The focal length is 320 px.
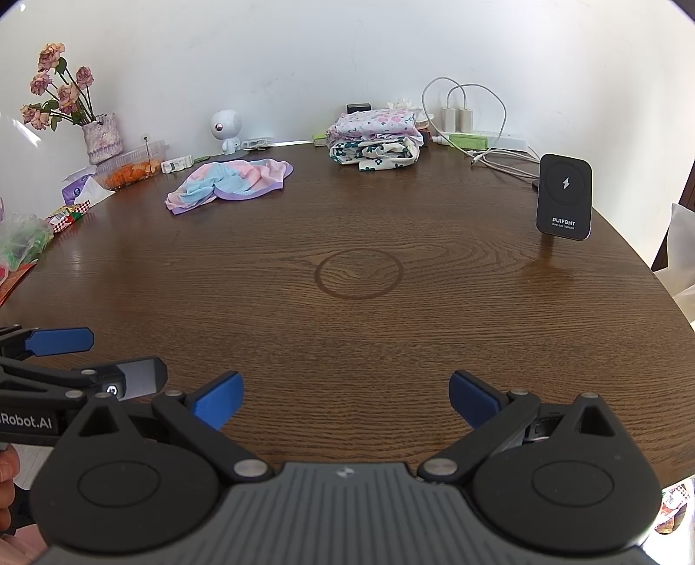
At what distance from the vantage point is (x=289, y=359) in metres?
0.211

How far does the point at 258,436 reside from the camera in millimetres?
167

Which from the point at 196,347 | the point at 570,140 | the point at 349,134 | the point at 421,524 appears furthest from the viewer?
the point at 570,140

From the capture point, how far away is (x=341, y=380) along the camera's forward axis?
0.195m

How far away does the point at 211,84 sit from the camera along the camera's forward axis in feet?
2.256

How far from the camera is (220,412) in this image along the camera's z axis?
0.346 ft

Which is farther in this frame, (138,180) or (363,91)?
(138,180)

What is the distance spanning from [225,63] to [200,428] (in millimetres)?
912

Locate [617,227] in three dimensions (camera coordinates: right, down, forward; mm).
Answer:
(814, -202, 711)

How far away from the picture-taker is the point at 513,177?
0.467 m

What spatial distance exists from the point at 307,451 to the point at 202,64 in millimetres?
939

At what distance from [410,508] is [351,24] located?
0.840 metres

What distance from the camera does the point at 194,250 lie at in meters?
0.350

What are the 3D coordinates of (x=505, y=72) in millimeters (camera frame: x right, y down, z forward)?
(373, -522, 561)

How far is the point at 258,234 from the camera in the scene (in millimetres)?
360

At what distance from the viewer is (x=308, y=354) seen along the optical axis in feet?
0.700

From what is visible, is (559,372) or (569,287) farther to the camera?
(569,287)

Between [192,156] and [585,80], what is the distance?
1.107 metres

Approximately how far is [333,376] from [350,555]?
16.4 centimetres

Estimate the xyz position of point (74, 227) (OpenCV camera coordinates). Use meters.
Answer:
(-0.629, -0.156, 0.539)

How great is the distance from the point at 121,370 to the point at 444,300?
0.217 m

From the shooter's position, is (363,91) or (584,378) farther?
(363,91)

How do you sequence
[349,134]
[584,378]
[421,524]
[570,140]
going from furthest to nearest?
1. [570,140]
2. [349,134]
3. [584,378]
4. [421,524]
